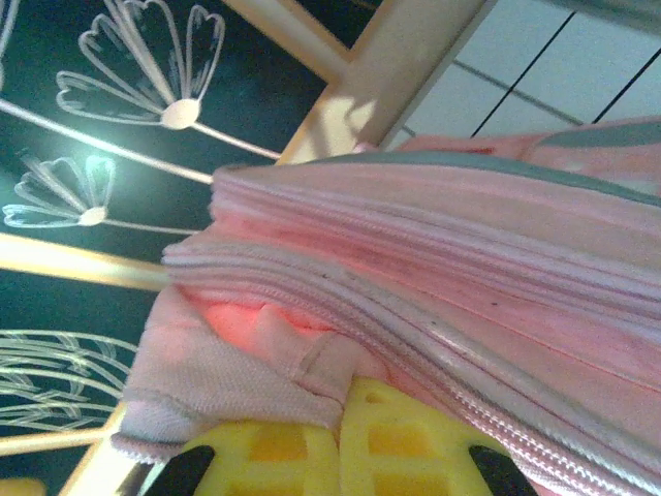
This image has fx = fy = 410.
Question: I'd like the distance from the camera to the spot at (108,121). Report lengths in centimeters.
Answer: 39.3 centimeters

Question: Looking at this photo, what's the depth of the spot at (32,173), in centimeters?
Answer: 38.7 centimeters

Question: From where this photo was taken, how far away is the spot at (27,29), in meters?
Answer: 0.322 meters

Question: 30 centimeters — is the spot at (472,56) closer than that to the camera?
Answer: Nope

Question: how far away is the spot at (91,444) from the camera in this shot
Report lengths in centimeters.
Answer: 69.4 centimeters

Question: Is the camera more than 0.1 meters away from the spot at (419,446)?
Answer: Nope

